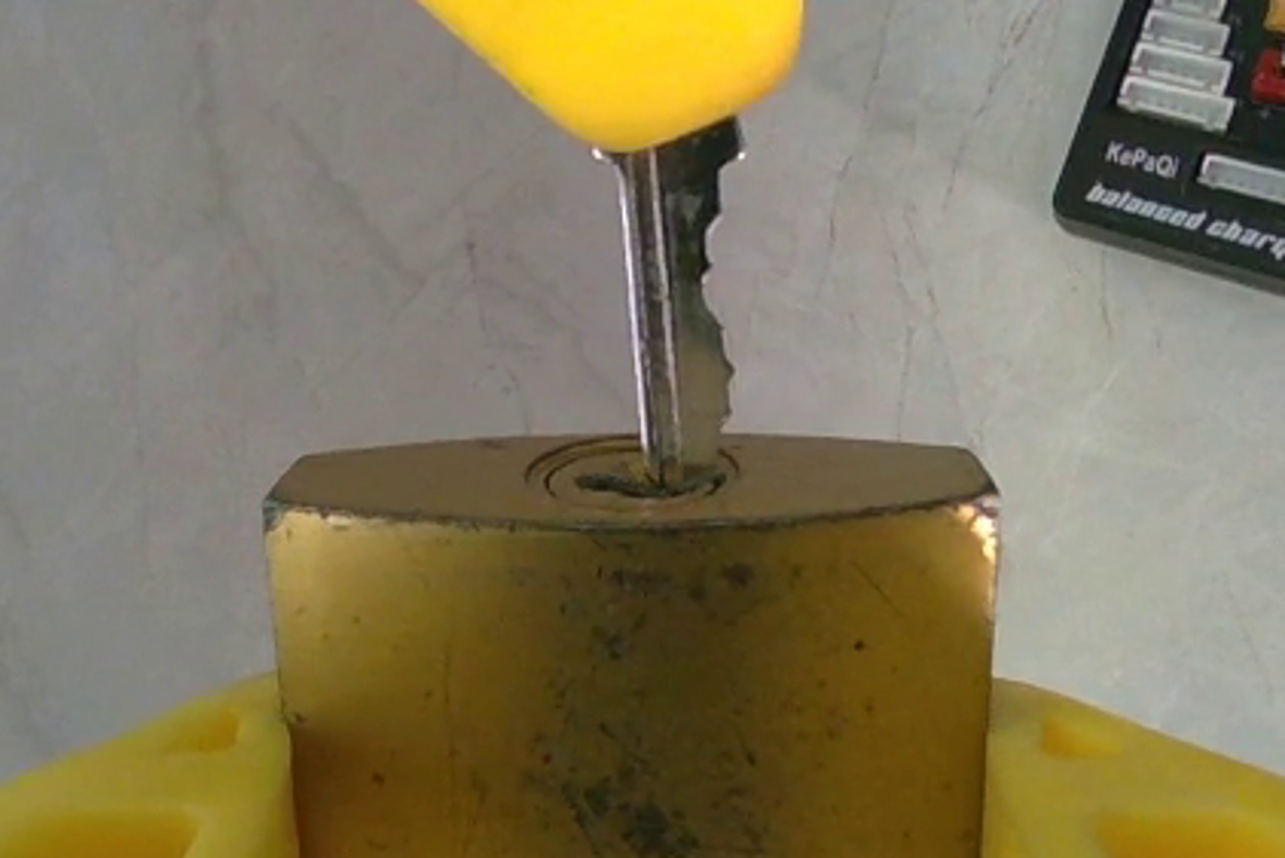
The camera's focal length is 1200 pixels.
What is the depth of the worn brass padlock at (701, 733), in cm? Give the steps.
Real span ≈ 4.5 cm
Edges: (293, 738), (983, 730)
Span in the image = √((983 - 293)² + (738 - 730)²) = 690 px
Depth = focal length × real span / span in the image = 1200 × 4.5 / 690 = 7.8 cm
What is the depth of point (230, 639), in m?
0.312
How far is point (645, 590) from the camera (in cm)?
7.1
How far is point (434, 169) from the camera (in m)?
0.309
